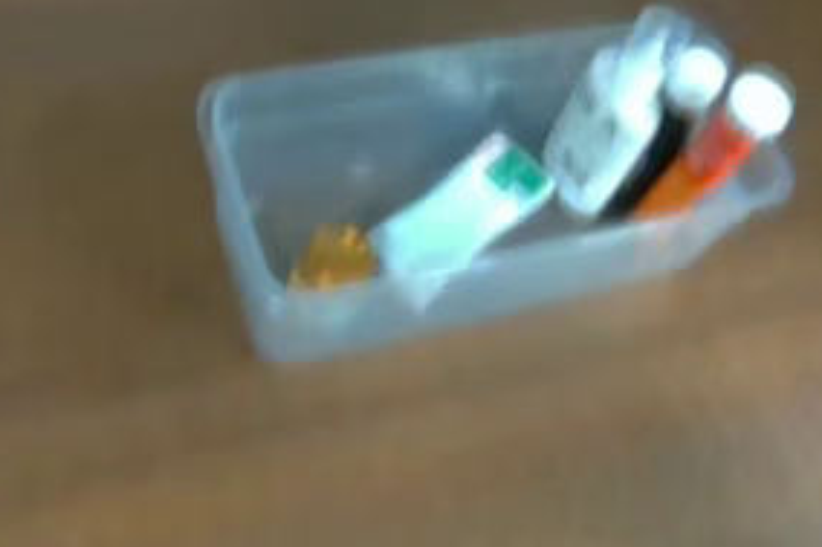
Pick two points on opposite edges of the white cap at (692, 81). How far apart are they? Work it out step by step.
True size ≈ 4.1 cm
Opposite edges: (679, 109), (710, 46)
Size in pixels = sqrt((710 - 679)^2 + (109 - 46)^2) = 70 px
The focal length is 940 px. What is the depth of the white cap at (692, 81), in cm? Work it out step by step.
Distance = focal length * true size / size in pixels = 940 * 4.1 / 70 = 55.1 cm
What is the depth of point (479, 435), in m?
0.534
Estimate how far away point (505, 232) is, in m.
0.590
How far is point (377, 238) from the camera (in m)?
0.533
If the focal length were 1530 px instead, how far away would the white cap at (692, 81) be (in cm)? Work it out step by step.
Distance = focal length * true size / size in pixels = 1530 * 4.1 / 70 = 89.6 cm
